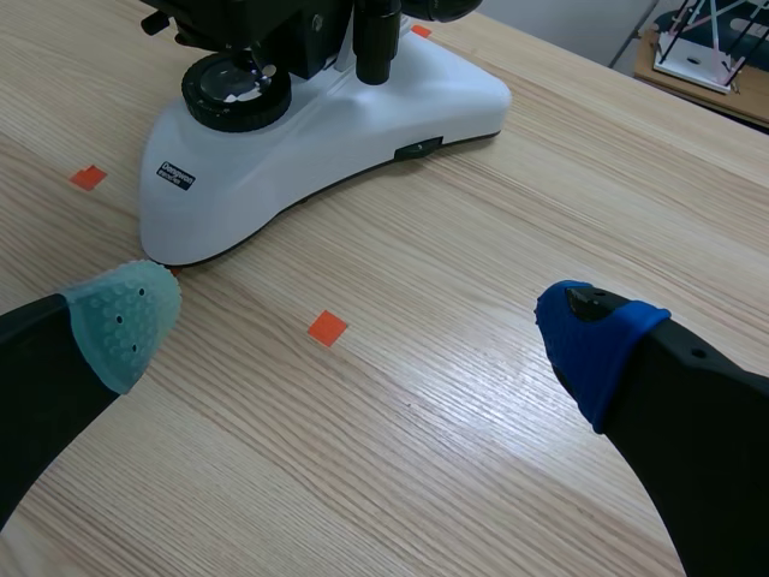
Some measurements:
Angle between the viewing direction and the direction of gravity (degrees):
30
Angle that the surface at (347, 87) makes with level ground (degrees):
29
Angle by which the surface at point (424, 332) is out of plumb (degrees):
90
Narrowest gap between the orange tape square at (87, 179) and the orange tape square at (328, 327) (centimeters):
19.7
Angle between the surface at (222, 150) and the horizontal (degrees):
29
